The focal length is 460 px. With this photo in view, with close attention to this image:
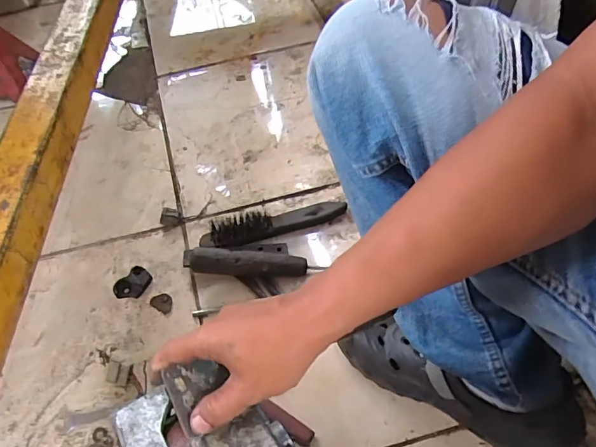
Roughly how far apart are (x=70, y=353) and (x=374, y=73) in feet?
1.768

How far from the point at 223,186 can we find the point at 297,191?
0.421ft

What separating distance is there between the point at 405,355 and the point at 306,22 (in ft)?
2.715

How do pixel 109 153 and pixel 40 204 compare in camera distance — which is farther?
pixel 109 153

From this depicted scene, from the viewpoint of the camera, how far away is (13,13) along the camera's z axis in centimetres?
106.9

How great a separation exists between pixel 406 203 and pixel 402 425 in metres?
0.365

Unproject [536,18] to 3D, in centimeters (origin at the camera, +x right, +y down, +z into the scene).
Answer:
(46.0, -39.6, 92.0)

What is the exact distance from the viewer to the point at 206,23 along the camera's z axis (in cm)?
113.1

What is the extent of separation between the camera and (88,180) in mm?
786

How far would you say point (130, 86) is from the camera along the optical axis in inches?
37.44

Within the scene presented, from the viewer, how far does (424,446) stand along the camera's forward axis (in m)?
0.554

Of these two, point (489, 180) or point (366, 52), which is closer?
point (489, 180)

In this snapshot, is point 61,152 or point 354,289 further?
point 61,152

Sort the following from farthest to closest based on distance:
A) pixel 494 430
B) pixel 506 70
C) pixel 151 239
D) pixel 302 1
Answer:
pixel 302 1
pixel 151 239
pixel 494 430
pixel 506 70

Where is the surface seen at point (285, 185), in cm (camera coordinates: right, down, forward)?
(-2.2, -6.7, 79.8)

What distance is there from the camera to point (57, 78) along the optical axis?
68.8 cm

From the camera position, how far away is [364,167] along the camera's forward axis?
377 millimetres

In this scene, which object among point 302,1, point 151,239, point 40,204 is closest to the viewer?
point 40,204

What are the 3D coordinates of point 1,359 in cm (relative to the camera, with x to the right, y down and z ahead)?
(-33.0, 15.2, 49.3)

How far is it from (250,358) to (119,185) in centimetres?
56.5

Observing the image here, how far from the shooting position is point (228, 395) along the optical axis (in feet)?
1.083

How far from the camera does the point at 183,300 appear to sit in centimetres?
66.2

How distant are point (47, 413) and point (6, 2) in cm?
99.4
